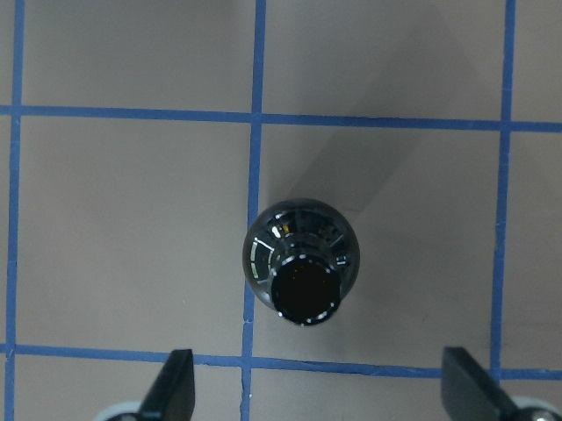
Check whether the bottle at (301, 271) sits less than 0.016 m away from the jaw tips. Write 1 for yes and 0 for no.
0

